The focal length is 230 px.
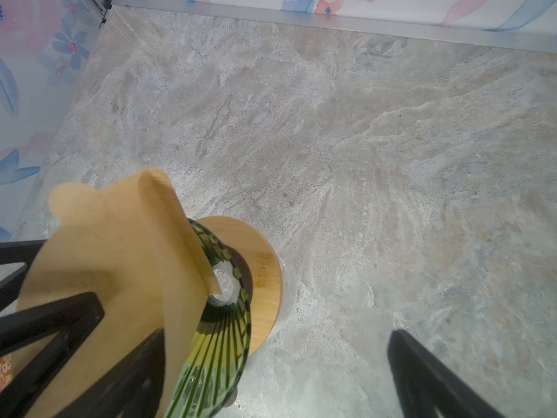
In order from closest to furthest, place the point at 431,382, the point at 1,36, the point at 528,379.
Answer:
1. the point at 431,382
2. the point at 528,379
3. the point at 1,36

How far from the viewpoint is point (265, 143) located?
0.319 m

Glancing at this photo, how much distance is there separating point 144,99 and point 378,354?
45.5 centimetres

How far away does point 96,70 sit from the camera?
15.44 inches

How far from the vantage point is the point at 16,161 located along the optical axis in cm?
39.6

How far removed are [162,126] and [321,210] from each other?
0.261m

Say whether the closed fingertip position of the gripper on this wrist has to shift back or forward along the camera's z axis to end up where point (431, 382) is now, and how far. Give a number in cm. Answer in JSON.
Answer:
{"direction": "back", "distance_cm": 2.5}

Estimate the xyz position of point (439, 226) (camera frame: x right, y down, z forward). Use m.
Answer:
(0.184, 0.019, 0.266)

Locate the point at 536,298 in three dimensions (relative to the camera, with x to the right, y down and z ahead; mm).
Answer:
(266, 86, 239)

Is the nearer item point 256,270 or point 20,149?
point 256,270

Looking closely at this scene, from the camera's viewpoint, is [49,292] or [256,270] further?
[256,270]

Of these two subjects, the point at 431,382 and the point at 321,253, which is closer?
the point at 431,382

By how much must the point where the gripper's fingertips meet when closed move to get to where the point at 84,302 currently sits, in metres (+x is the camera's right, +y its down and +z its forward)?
(-0.083, -0.012, 0.007)

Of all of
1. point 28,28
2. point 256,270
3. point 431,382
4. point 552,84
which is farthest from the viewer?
point 28,28

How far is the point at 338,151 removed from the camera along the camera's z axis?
301mm

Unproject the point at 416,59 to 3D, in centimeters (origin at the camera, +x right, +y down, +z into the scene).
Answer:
(18.3, -18.6, 30.8)

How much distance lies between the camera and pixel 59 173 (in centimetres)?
36.4

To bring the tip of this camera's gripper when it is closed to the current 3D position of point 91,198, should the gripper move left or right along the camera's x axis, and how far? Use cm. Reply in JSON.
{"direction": "left", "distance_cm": 7.8}

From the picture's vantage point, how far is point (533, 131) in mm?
269

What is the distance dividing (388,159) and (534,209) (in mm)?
159

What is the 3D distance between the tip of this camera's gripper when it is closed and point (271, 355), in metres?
0.205

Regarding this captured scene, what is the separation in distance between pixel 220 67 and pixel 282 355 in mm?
379

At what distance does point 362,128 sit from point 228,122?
184 millimetres

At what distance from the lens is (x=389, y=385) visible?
9.67 inches

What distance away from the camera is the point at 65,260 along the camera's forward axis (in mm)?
103

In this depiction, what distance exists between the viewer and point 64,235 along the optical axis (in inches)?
4.00

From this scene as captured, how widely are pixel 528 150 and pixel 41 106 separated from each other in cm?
72.5
